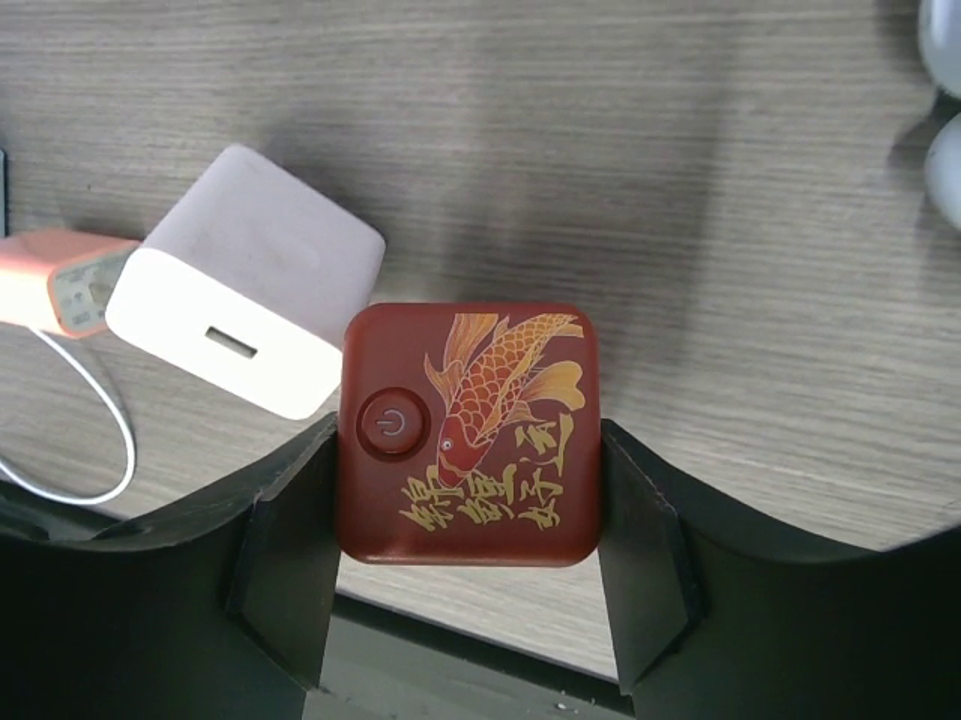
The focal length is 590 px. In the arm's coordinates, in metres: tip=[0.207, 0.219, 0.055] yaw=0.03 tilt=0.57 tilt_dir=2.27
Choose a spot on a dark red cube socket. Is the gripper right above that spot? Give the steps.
Dark red cube socket: pixel (469, 435)
Where the gripper would land: (471, 430)
Offset right in the picture: about 0.009 m
Offset up in the picture: about 0.014 m
Picture right, in the arm's axes = (cos(yaw), sin(yaw)) = (cos(0.03), sin(0.03)) = (1.000, 0.030)
Picture up, in the arm's axes = (-sin(yaw), cos(yaw)) = (-0.030, 1.000)
Move = offset right * picture right + offset up * picture up = 0.009 * (1.000, 0.030) + 0.014 * (-0.030, 1.000) = (0.009, 0.014) m
New position = tip + move = (0.207, 0.219) + (0.009, 0.014) = (0.216, 0.233) m
Distance to move = sqrt(0.009^2 + 0.014^2) = 0.017 m
Lined up (within 0.02 m)? 0.017 < 0.02, so yes
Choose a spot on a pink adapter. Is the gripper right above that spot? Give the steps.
Pink adapter: pixel (60, 285)
Where the gripper would land: (471, 430)
Offset right in the picture: about -0.147 m
Offset up in the picture: about 0.019 m
Picture right, in the arm's axes = (cos(yaw), sin(yaw)) = (cos(0.03), sin(0.03)) = (1.000, 0.030)
Picture up, in the arm's axes = (-sin(yaw), cos(yaw)) = (-0.030, 1.000)
Move = offset right * picture right + offset up * picture up = -0.147 * (1.000, 0.030) + 0.019 * (-0.030, 1.000) = (-0.148, 0.015) m
New position = tip + move = (0.207, 0.219) + (-0.148, 0.015) = (0.059, 0.234) m
Distance to move = sqrt((-0.148)^2 + 0.015^2) = 0.149 m
Lined up (within 0.02 m)? 0.149 >= 0.02, so no
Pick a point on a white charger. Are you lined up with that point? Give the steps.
White charger: pixel (248, 308)
Where the gripper would land: (471, 430)
Offset right in the picture: about -0.047 m
Offset up in the picture: about 0.033 m
Picture right, in the arm's axes = (cos(yaw), sin(yaw)) = (cos(0.03), sin(0.03)) = (1.000, 0.030)
Picture up, in the arm's axes = (-sin(yaw), cos(yaw)) = (-0.030, 1.000)
Move = offset right * picture right + offset up * picture up = -0.047 * (1.000, 0.030) + 0.033 * (-0.030, 1.000) = (-0.048, 0.032) m
New position = tip + move = (0.207, 0.219) + (-0.048, 0.032) = (0.159, 0.251) m
Distance to move = sqrt((-0.048)^2 + 0.032^2) = 0.058 m
Lined up (within 0.02 m)? 0.058 >= 0.02, so no
